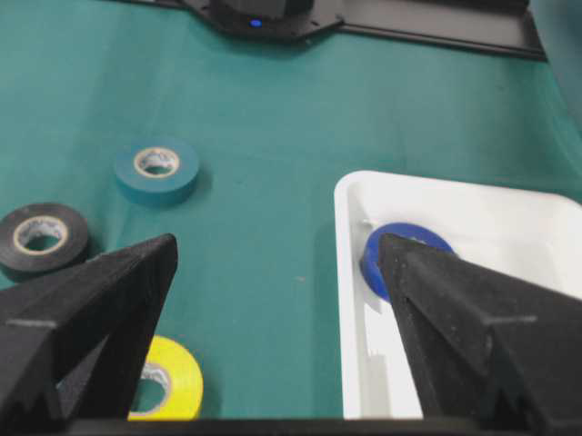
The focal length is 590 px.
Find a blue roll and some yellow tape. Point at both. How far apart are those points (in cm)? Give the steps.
Blue roll: at (156, 170), depth: about 50.1 cm
Yellow tape: at (170, 365), depth: about 36.6 cm
Gap in the image plane: about 14.0 cm
Depth gap = 50.1 - 36.6 = 13.5 cm
Total distance = sqrt(gap in the image plane^2 + depth gap^2) = sqrt(14.0^2 + 13.5^2) = 19.4 cm
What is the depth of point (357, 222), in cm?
48.7
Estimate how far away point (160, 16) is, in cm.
67.2
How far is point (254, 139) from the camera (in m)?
0.552
